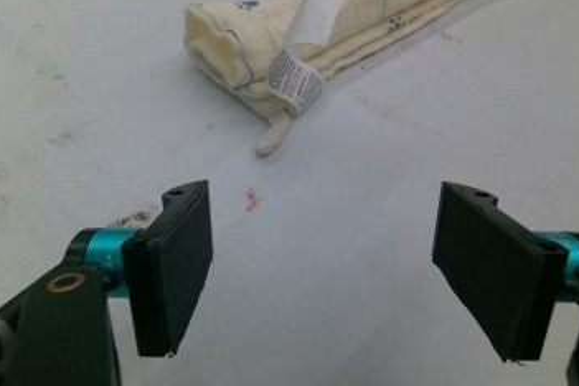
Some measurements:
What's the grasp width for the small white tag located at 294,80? 0.8 in.
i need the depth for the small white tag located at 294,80 7.1 in.
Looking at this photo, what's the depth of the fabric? 7.2 in.
